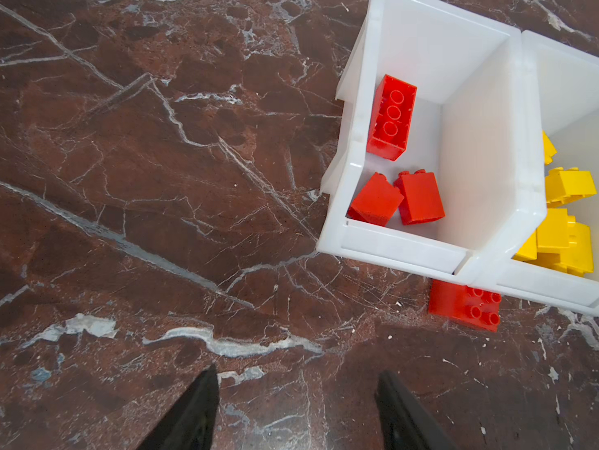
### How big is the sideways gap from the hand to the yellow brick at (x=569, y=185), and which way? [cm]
Right: 22.2 cm.

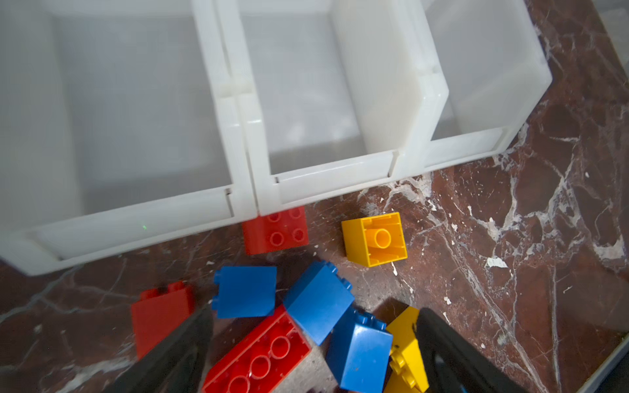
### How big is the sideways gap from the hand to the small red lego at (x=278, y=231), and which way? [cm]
Left: 2.4 cm.

